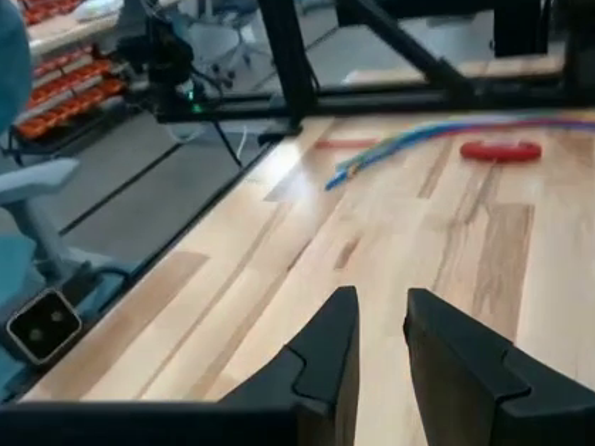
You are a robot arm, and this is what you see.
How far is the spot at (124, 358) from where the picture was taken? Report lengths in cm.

Approximately 34.9 cm.

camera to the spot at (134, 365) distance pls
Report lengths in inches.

Approximately 13.4 in.

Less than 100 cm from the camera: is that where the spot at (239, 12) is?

No.

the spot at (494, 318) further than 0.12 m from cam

Yes.

